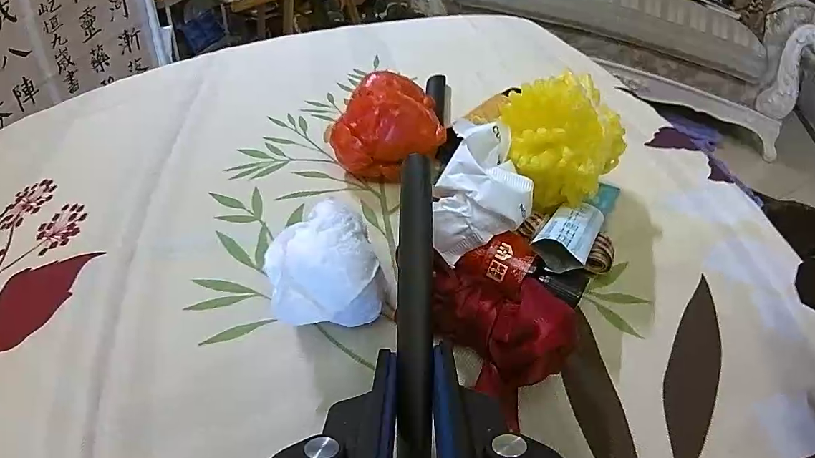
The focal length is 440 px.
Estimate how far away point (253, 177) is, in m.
0.220
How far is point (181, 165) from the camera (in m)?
0.232
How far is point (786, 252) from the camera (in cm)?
17.8
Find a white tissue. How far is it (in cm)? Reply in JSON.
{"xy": [321, 265], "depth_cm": 13.3}
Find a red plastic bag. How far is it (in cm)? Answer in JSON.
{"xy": [389, 120], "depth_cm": 19.0}
